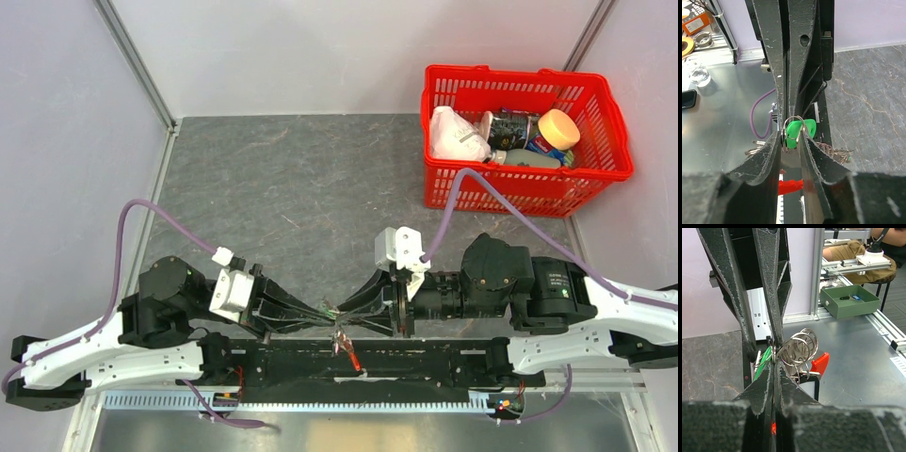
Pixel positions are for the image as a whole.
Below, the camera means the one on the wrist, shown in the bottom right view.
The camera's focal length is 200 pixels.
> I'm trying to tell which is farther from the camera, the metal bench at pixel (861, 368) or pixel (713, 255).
the metal bench at pixel (861, 368)
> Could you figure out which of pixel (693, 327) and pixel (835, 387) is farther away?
pixel (693, 327)
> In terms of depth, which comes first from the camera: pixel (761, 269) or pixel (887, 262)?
pixel (761, 269)
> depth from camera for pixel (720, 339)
78.1 cm
